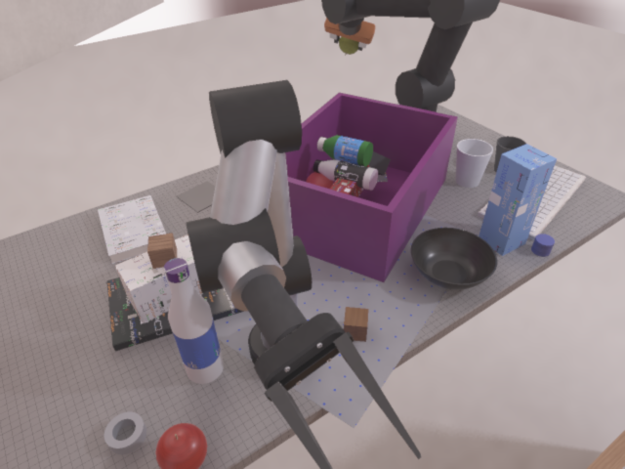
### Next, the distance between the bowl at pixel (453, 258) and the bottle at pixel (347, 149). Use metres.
Somewhere around 0.317 m.

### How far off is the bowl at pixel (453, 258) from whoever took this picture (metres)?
0.935 m from the camera.

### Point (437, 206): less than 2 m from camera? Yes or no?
yes

